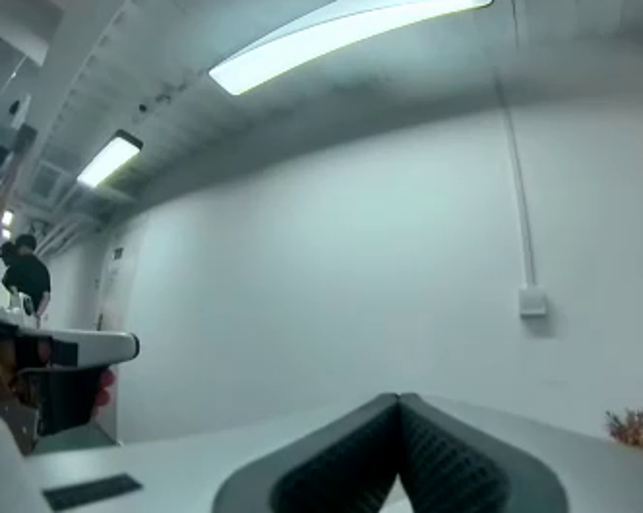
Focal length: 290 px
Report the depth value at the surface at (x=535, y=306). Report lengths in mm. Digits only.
750
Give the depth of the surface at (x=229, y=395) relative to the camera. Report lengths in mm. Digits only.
1476
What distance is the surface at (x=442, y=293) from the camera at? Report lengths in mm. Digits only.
985
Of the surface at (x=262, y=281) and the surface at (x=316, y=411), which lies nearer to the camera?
surface at (x=316, y=411)
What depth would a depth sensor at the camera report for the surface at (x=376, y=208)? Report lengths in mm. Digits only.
1252
